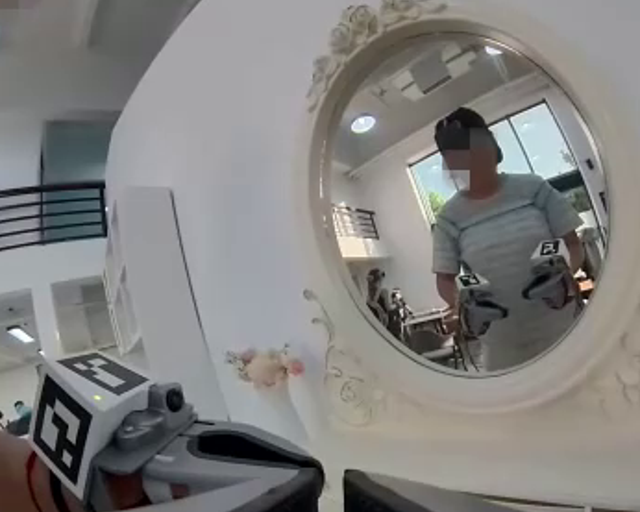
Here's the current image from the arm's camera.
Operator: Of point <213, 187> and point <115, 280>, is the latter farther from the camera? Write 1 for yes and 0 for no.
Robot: 1
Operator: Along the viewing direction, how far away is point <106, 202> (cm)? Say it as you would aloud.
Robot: three hundred thirty-two centimetres
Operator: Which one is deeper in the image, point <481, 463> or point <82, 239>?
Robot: point <82, 239>
